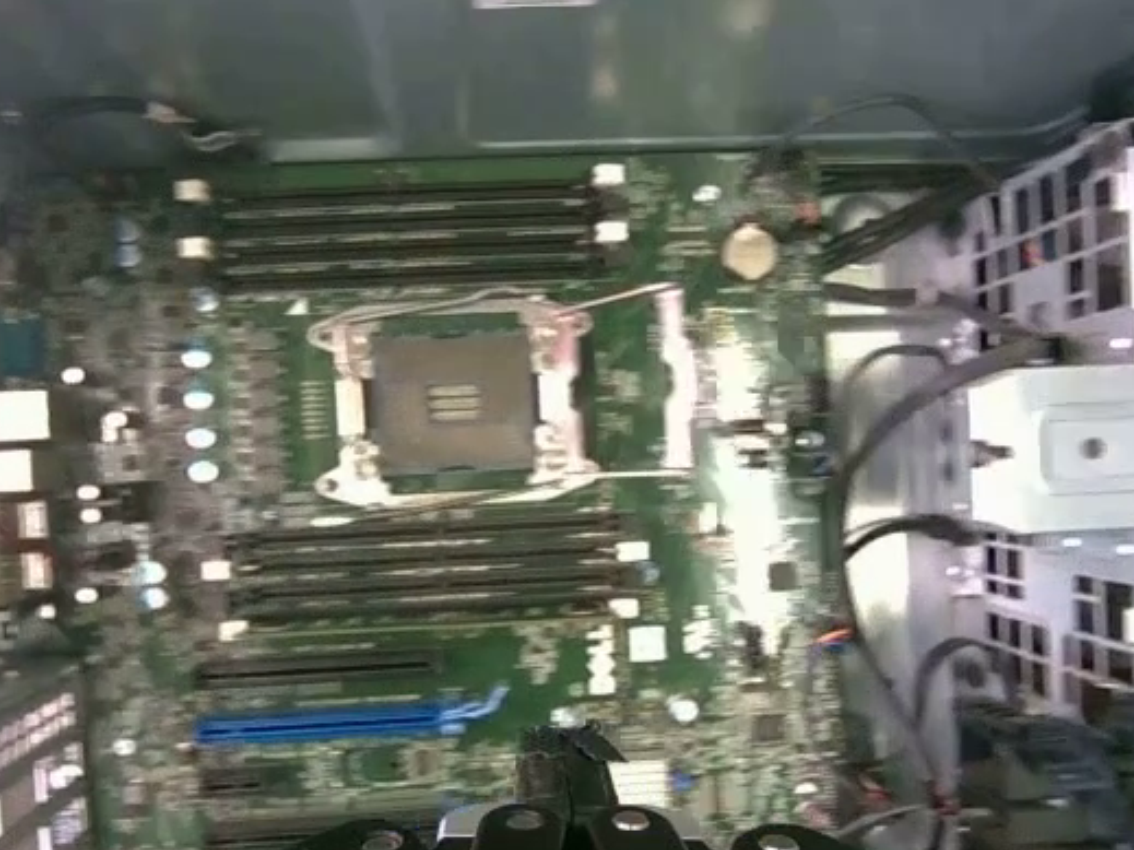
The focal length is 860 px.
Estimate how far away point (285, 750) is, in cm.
32.0
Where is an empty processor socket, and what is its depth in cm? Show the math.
Pixel: (453, 394)
Edge pixels: (336, 408), (574, 397)
Size in pixels = √((574 − 336)² + (408 − 397)²) = 238 px
True size ≈ 8.8 cm
Distance = focal length × true size ÷ size in pixels = 860 × 8.8 ÷ 238 = 31.8 cm
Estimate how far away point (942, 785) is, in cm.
30.5
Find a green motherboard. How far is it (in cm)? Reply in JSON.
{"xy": [700, 527], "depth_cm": 32.6}
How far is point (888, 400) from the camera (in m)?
0.34
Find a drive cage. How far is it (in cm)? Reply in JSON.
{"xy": [1093, 459], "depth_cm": 25.1}
